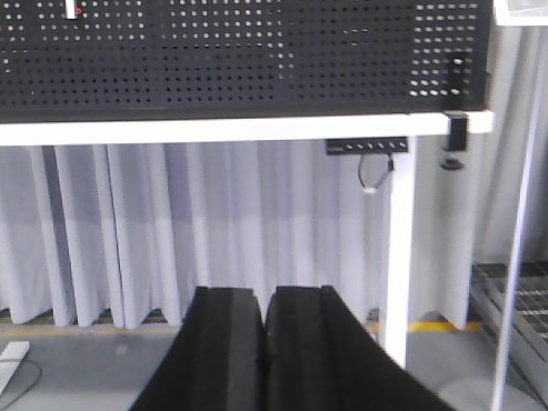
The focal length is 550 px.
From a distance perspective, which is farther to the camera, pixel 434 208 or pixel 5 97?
pixel 434 208

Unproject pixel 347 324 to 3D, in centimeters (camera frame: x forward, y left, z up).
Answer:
(10.2, -1.3, -2.2)

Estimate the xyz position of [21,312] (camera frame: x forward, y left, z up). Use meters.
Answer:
(1.756, 0.797, -0.339)

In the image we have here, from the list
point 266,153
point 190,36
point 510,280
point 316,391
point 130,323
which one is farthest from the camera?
point 130,323

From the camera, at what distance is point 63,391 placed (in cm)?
151.2

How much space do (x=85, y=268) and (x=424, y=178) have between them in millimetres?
1040

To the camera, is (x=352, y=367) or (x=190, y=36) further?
(x=190, y=36)

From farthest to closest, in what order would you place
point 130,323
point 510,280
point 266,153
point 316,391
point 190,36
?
point 130,323 → point 266,153 → point 510,280 → point 190,36 → point 316,391

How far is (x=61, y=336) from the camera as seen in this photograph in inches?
68.54

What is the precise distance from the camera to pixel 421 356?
1642 millimetres

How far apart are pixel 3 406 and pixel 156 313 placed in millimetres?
499

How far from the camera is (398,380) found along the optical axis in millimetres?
84

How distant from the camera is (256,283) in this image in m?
1.688

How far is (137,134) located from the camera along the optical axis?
83.3 cm

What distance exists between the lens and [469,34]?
0.837 metres

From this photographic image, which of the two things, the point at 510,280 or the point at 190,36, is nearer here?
the point at 190,36

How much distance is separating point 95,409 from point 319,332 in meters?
1.514

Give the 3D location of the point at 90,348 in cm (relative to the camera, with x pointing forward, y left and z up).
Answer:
(168.6, 55.4, -43.2)

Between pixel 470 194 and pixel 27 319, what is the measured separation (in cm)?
141.1

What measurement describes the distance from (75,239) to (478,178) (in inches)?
46.08

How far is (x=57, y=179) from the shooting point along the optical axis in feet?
5.230

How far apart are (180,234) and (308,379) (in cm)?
161.2

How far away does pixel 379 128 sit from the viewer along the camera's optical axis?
33.00 inches
